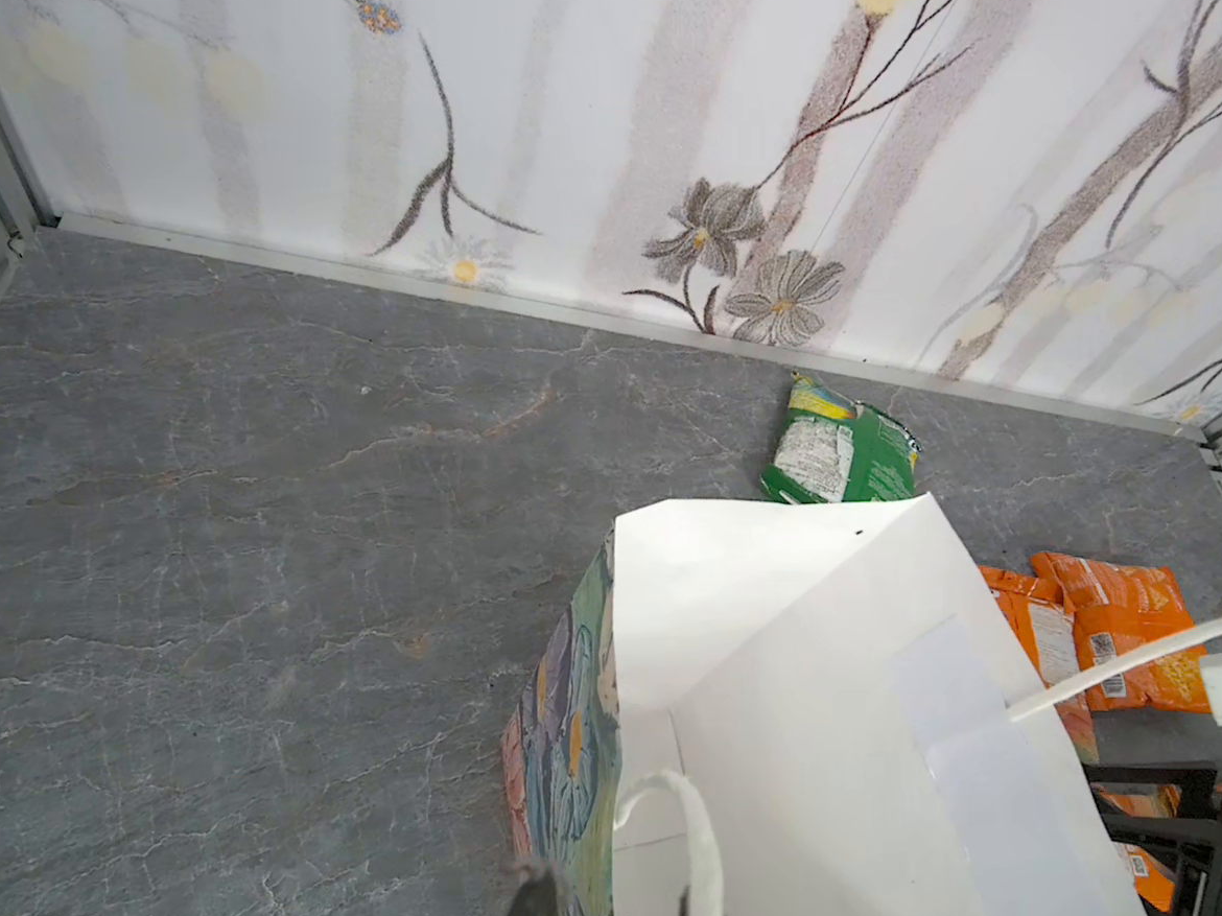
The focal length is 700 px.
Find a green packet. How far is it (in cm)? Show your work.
Pixel: (845, 455)
Edges: (781, 435), (913, 480)
Size in pixels = sqrt((913 - 781)**2 + (480 - 435)**2) = 139 px
True size ~ 11.7 cm
Depth = focal length * true size / size in pixels = 700 * 11.7 / 139 = 58.9 cm
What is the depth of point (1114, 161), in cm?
55.3
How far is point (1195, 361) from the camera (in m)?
0.750
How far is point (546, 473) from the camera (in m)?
0.515
